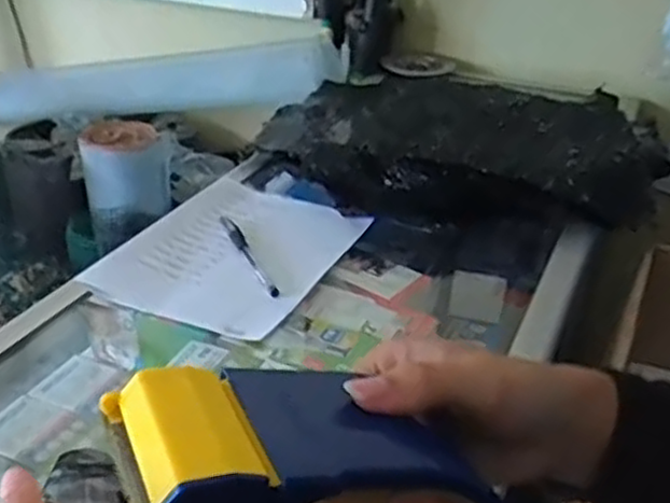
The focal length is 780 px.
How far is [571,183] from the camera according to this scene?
785mm

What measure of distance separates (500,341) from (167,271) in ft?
1.29

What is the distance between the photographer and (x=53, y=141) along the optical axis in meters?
1.42

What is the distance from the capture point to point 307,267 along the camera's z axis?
2.299ft

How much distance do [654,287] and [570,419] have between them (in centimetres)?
65.0

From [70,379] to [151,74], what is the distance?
91.7 centimetres

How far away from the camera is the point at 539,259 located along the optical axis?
96.7cm

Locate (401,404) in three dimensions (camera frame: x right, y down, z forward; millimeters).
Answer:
(22, 50, 253)

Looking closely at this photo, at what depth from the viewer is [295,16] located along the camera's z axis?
133.9 cm

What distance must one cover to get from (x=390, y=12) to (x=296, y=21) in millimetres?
157

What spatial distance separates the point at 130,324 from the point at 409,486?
448mm

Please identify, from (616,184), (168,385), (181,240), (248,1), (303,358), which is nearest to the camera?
(168,385)

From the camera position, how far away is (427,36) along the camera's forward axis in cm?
136.1

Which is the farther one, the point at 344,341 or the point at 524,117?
the point at 524,117

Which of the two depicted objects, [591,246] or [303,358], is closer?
[303,358]

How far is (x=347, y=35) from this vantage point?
1.30 m

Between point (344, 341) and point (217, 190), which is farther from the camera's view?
point (217, 190)

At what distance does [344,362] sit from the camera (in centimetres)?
59.3

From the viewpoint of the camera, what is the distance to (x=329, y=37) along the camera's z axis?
124.6 cm

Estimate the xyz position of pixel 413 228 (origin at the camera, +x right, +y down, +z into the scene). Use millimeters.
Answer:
(86, -24, 868)

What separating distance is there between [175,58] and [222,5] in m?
0.13

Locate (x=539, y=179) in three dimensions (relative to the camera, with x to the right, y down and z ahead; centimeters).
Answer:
(20.1, -7.0, 78.3)

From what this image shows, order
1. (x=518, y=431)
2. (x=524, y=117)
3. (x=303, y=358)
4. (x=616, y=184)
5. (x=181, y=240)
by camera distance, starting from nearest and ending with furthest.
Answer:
(x=518, y=431) → (x=303, y=358) → (x=181, y=240) → (x=616, y=184) → (x=524, y=117)
